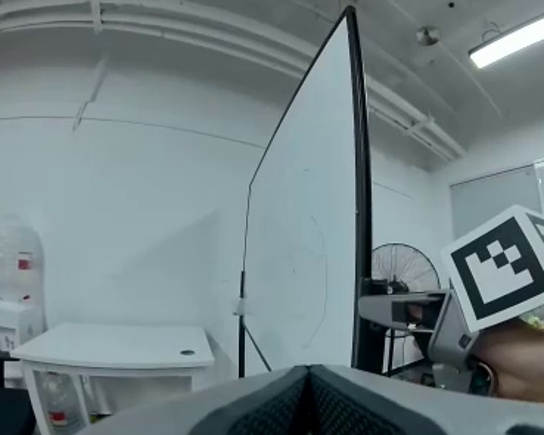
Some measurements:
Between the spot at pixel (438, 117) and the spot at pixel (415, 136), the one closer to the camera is the spot at pixel (415, 136).
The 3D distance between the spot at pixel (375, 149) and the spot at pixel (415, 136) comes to 0.5 meters.
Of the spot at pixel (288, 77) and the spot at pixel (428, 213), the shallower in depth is the spot at pixel (288, 77).
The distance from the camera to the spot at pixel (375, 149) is 2.4 meters.
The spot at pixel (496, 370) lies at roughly 0.1 meters from the camera.
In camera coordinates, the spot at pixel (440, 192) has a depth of 2.6 meters.
